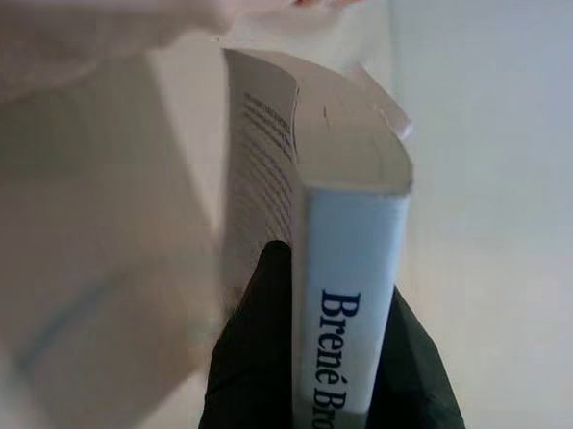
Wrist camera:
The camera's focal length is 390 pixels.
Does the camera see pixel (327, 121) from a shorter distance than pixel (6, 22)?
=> Yep.
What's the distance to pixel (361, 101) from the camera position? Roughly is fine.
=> 8 centimeters.
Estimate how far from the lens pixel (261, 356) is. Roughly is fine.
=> 6 centimeters.
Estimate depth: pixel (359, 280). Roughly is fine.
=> 6 centimeters.
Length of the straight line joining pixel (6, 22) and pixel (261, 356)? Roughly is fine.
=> 13 centimeters.
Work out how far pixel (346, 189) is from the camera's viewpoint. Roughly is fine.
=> 5 centimeters.
